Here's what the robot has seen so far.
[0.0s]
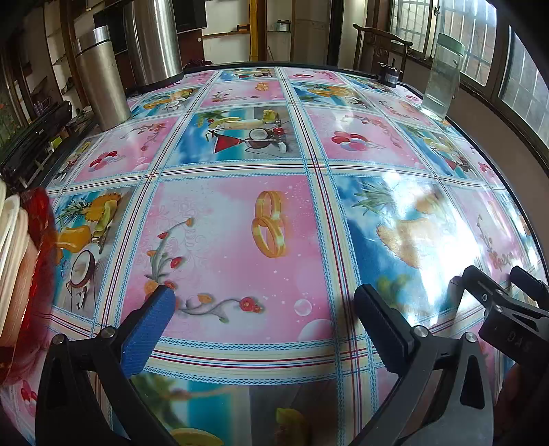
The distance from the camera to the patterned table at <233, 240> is 13.3 cm.
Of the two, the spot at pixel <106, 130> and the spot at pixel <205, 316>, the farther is the spot at pixel <106, 130>.
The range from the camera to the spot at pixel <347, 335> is 9.6 cm.
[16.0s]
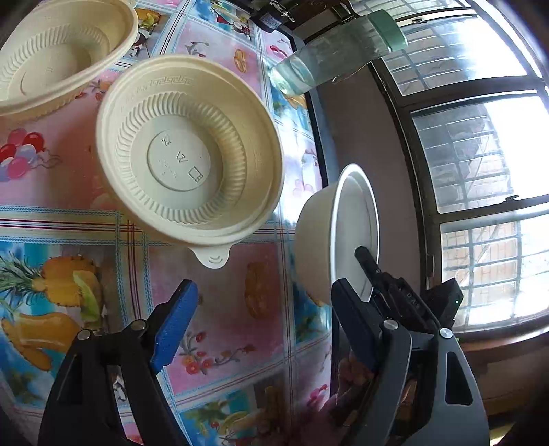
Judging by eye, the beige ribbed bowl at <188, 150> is 16.2 cm from the camera.
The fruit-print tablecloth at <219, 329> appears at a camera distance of 15.9 cm.
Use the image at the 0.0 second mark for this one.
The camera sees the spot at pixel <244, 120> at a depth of 22.8 cm.
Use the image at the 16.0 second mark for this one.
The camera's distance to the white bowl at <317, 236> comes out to 15.7 cm.
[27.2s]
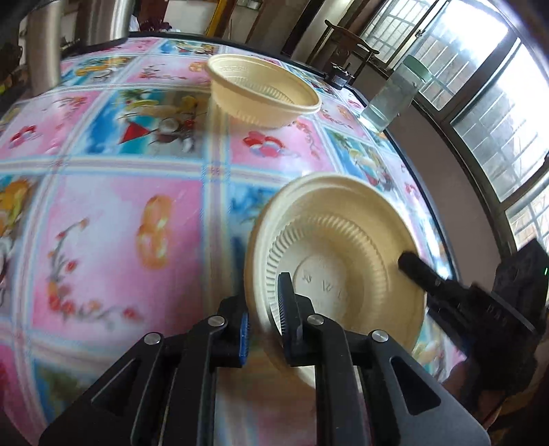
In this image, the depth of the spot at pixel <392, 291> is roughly 14.2 cm.
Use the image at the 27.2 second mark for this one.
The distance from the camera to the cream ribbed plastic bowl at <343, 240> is 16.1 cm.
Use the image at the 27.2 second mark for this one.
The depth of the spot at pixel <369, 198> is 14.6 cm.
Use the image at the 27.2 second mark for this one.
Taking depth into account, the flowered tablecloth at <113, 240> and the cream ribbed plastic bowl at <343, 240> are 16.8 cm apart.
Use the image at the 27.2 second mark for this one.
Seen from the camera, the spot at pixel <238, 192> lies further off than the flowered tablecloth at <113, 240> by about 5.5 cm.
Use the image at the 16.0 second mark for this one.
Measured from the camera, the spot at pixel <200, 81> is 13.6 cm away.
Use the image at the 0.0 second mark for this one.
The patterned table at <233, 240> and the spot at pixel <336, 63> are 209.7 cm apart.
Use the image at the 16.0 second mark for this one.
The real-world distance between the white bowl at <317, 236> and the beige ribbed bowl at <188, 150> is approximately 12.6 cm.
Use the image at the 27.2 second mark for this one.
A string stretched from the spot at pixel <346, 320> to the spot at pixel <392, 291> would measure 4.5 cm.
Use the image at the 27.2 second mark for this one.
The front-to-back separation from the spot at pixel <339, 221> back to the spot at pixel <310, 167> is 6.5 cm.
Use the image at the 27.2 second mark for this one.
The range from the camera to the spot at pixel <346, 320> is 14.7 cm.
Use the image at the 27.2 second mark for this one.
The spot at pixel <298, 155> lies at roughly 22.1 cm from the camera.
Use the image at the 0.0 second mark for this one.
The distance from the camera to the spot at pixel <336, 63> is 144.5 cm.
